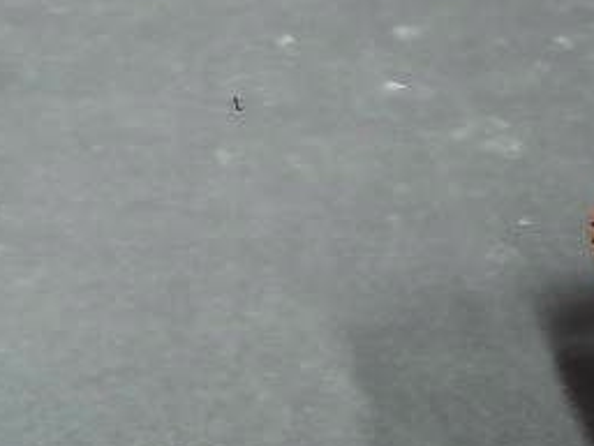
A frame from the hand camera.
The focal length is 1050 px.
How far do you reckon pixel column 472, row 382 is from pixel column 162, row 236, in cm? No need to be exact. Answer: Approximately 14 centimetres
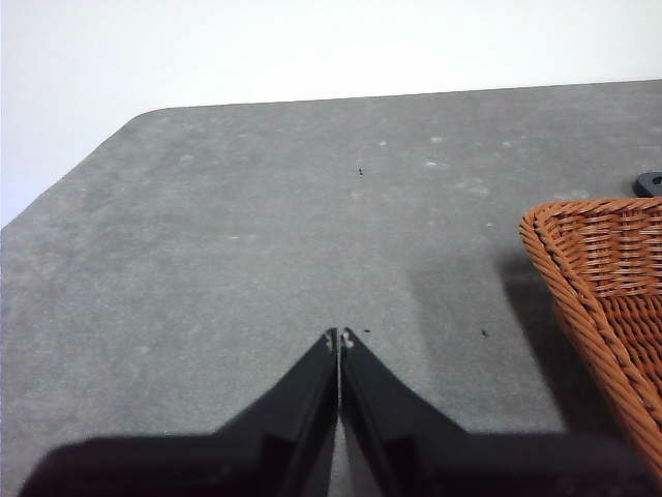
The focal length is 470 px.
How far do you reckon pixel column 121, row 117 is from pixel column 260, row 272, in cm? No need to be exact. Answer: Approximately 52 centimetres
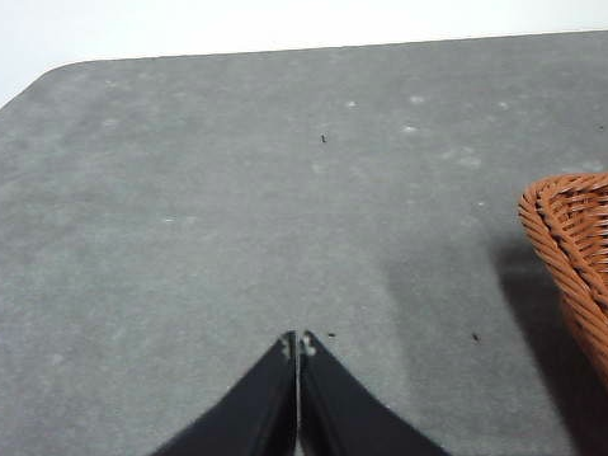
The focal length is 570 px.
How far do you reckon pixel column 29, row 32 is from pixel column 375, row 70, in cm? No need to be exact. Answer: Approximately 42 centimetres
